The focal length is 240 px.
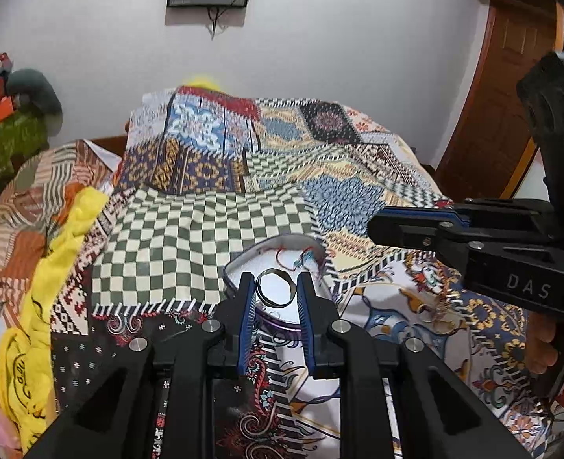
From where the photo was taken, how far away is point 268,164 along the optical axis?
0.459 meters

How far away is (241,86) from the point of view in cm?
115.5

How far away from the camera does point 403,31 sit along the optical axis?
3.359 ft

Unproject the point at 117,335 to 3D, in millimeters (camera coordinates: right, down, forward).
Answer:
(-154, 103, 173)

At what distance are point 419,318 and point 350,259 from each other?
0.108 metres

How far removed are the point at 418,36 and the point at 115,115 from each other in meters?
2.003

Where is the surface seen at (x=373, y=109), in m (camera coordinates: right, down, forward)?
(0.638, -0.821, 1.446)

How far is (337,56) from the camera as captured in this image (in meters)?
1.131

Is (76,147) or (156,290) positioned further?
(76,147)

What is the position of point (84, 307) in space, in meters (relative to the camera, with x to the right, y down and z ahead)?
(-0.203, 0.084, 0.178)

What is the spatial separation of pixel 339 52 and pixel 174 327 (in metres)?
1.515

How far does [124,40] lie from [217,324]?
1.425 meters

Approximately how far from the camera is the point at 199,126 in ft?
1.448

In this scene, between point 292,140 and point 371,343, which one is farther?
point 292,140

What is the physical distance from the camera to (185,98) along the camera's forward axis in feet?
1.515

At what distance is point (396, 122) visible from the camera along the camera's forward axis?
155.4 cm

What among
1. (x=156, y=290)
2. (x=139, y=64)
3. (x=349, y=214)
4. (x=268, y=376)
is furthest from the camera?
(x=139, y=64)

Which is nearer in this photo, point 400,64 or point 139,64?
point 139,64

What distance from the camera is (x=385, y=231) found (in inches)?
4.96

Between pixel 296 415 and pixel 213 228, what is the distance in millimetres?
207

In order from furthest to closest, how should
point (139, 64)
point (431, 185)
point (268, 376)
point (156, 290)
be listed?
1. point (139, 64)
2. point (431, 185)
3. point (156, 290)
4. point (268, 376)

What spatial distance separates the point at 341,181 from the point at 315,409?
12.60 inches

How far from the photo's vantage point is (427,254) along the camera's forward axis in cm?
25.2
